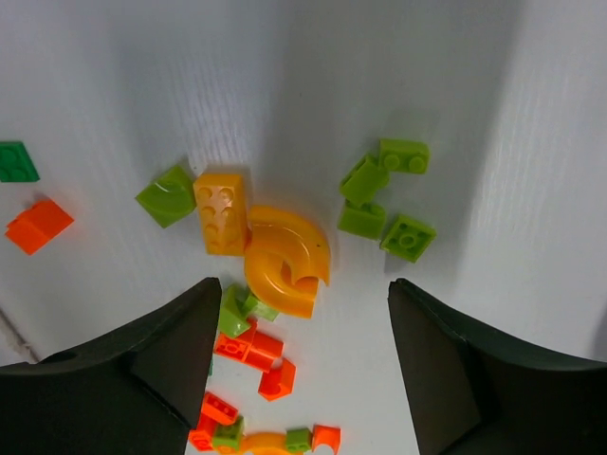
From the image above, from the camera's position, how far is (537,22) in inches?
4.03

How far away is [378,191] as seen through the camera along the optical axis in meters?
0.136

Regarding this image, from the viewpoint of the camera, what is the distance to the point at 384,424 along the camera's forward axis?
0.220 meters

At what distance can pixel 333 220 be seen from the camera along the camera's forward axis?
0.146m

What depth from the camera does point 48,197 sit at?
0.155 metres

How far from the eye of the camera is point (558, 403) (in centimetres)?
5.1

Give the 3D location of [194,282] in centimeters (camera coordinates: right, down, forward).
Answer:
(-5.3, 2.3, 17.3)

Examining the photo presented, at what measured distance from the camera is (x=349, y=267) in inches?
6.21

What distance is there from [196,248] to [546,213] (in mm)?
138

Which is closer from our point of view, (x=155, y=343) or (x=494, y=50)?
(x=155, y=343)

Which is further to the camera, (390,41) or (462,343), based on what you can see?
(390,41)

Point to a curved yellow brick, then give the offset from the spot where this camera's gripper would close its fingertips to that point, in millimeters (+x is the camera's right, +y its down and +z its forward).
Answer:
[285,261], offset (-7, -10, 2)

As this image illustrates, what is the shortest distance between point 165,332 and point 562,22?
0.135m

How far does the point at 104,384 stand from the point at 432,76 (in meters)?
0.115

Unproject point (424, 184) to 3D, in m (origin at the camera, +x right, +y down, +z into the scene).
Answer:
(0.041, -0.017, 0.133)

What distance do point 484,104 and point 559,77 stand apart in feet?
0.069

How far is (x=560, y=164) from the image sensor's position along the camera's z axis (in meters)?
0.123

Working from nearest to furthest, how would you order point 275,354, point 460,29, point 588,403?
point 588,403
point 460,29
point 275,354
